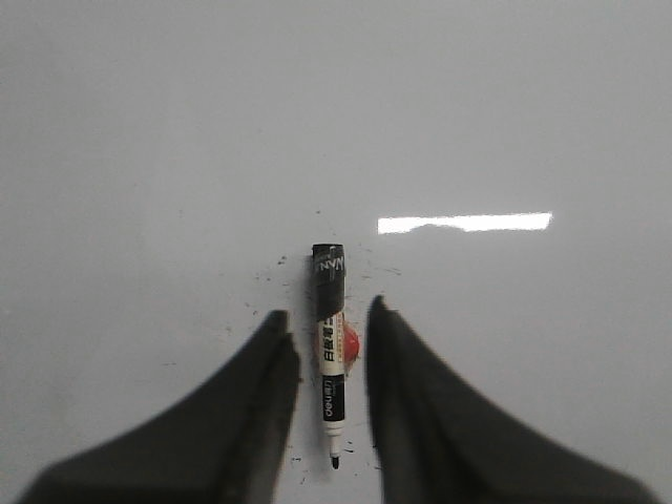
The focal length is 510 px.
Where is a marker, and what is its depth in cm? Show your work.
Location: (328, 254)
Edges: (329, 244), (329, 440)
Size in pixels = 440 - 244 = 196 px
True size: about 12.4 cm
Depth = focal length * true size / size in pixels = 510 * 12.4 / 196 = 32.3 cm
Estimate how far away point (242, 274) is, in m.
0.354
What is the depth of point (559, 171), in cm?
35.7
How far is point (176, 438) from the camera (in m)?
0.067
